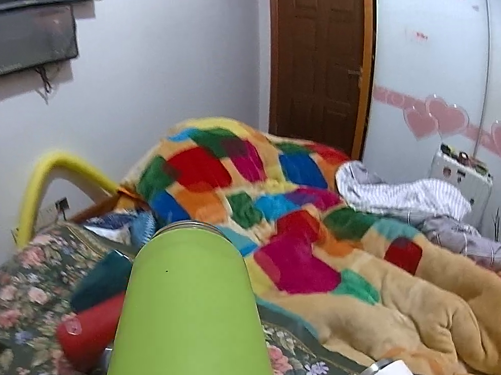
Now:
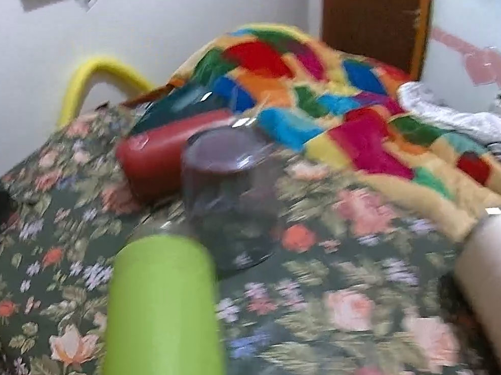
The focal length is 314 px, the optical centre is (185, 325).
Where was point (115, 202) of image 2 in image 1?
[62, 367]
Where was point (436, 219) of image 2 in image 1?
[355, 329]
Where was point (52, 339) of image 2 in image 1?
out of view
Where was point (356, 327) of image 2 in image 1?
out of view
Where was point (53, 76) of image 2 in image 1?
[14, 173]
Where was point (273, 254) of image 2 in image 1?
out of view
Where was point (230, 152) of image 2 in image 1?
hidden
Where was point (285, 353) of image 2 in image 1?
out of view
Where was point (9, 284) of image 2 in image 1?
out of view
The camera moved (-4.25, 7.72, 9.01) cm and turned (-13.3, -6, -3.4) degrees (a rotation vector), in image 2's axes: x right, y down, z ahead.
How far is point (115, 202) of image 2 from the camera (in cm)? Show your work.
Same point in image 1: (62, 367)
Lens distortion: too large to triangulate
Estimated depth ≈ 28.4 cm
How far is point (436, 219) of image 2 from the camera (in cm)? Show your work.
Same point in image 1: (355, 329)
Lens distortion: too large to triangulate
Estimated depth ≈ 32.7 cm
